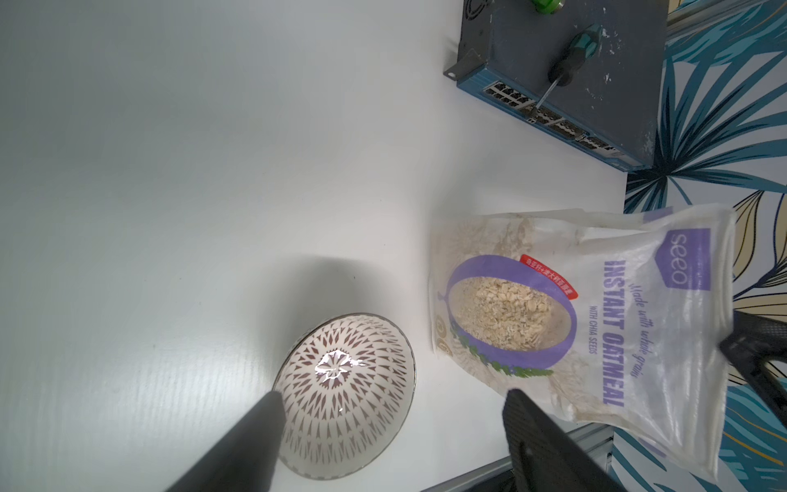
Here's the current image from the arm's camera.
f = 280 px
1. What direction, left or right, puts the gripper in line with the small round white lattice-patterned bowl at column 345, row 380?
left
2. how far in front of the tool tip is the small round white lattice-patterned bowl, along the approach
(Unit: cm)
approximately 10.8 cm
